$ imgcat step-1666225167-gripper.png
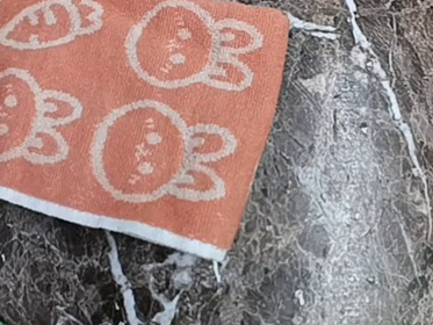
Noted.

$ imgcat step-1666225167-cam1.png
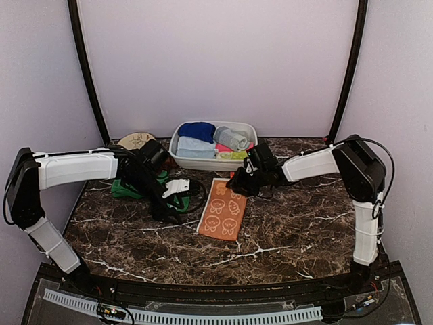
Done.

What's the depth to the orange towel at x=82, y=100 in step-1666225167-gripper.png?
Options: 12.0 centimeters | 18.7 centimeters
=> 18.7 centimeters
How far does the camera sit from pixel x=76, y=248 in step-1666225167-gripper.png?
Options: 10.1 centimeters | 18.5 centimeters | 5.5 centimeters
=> 18.5 centimeters
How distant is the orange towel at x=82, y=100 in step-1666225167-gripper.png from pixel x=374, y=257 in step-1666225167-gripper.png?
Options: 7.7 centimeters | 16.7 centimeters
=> 16.7 centimeters
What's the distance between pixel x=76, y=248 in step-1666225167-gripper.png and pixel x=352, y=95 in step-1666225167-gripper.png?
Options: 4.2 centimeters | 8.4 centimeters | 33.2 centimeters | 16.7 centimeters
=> 16.7 centimeters
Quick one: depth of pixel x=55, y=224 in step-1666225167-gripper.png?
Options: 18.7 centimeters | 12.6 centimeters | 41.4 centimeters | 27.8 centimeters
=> 18.7 centimeters
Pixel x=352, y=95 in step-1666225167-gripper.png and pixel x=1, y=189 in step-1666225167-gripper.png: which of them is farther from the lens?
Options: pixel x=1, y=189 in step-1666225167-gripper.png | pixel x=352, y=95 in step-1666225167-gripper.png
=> pixel x=352, y=95 in step-1666225167-gripper.png
